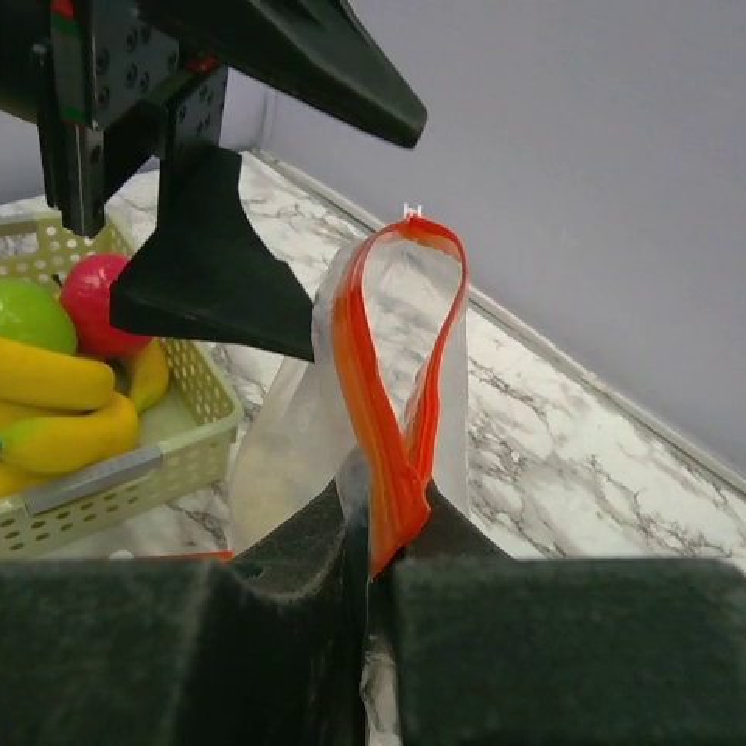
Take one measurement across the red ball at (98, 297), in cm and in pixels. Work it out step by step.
Actual size ≈ 7.5 cm
Edge pixels: (87, 257), (116, 356)
Size in the image = √((116 − 87)² + (356 − 257)²) = 103 px
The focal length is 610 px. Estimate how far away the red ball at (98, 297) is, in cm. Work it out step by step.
Depth = focal length × actual size / size in the image = 610 × 7.5 / 103 = 44.4 cm
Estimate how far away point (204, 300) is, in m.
0.208
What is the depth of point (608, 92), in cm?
56.5
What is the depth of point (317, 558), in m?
0.078
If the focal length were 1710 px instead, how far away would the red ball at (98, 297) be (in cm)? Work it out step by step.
Depth = focal length × actual size / size in the image = 1710 × 7.5 / 103 = 124.5 cm
